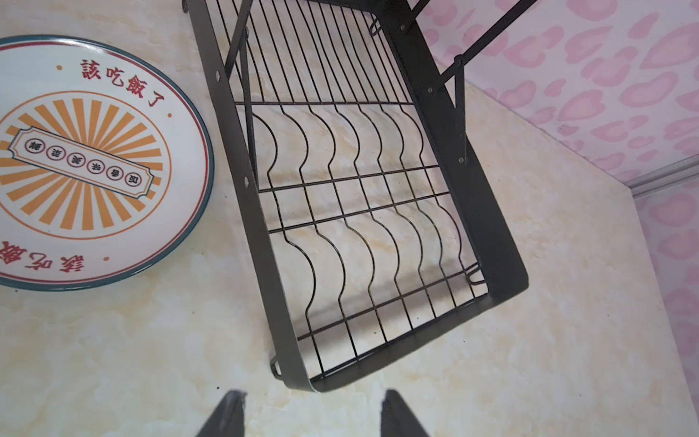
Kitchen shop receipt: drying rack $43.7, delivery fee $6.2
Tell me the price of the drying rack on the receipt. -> The drying rack costs $43.7.
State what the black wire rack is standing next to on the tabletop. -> The rack is next to a round plate with Chinese characters on it.
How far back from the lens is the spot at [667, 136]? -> 71.7 centimeters
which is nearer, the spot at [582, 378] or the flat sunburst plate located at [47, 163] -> the flat sunburst plate located at [47, 163]
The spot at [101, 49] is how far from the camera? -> 25.4 centimeters
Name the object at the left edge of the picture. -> A round decorated plate.
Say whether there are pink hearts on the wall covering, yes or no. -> Yes, there are.
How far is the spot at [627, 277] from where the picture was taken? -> 64.4 centimeters
